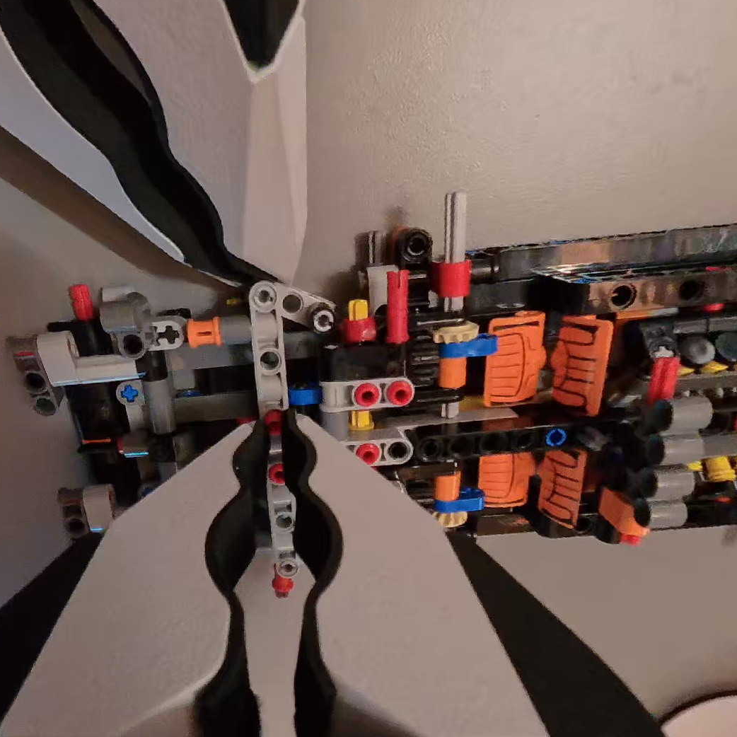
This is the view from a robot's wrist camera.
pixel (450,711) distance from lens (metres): 0.063
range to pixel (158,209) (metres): 0.126
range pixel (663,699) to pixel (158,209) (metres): 0.263
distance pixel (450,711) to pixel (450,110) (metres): 0.145
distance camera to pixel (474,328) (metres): 0.153
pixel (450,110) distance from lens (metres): 0.165
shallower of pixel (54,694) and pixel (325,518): pixel (54,694)
